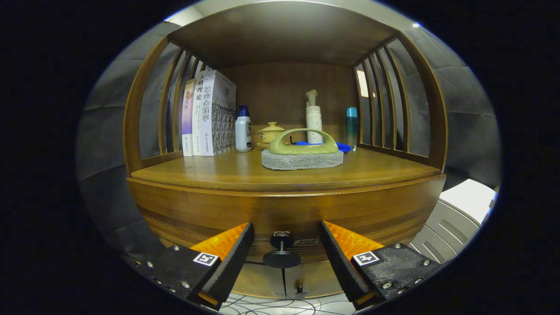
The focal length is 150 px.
1. Which has the larger distance to the camera, the cabinet at (282, 205) or the yellow teapot at (270, 132)?
yellow teapot
2. What's the length of the vector from the spot at pixel (379, 193) to the white bottle at (243, 130) (m)? Just the number.
0.326
3. Identify whichever of the white bottle at (243, 130) and the scrubber at (302, 152) lies farther from the camera.
white bottle
4. Taking depth into account, what's the distance between the cabinet at (282, 205) and the spot at pixel (177, 187) (m)? Just the number.
0.126
5. How far does the camera sit from the spot at pixel (379, 193) (m)? Just the number.
0.130
6. Give me the depth of the spot at pixel (232, 101). Answer in m. Just the number.
0.424
7. distance from camera to the spot at pixel (360, 210) (m)? Just the number.
0.133
